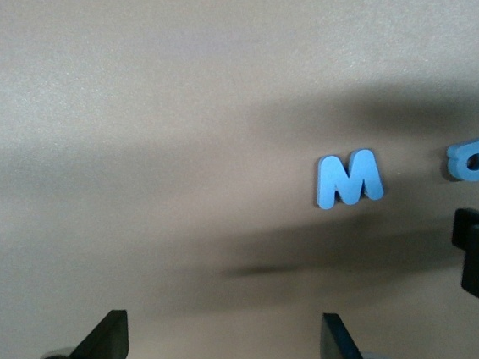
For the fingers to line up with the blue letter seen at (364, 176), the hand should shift 8 centimeters to the right.
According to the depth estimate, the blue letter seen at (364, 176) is 19 centimeters from the camera.
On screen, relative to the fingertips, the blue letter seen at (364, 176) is higher.
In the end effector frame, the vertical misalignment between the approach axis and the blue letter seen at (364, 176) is 8 centimeters up.
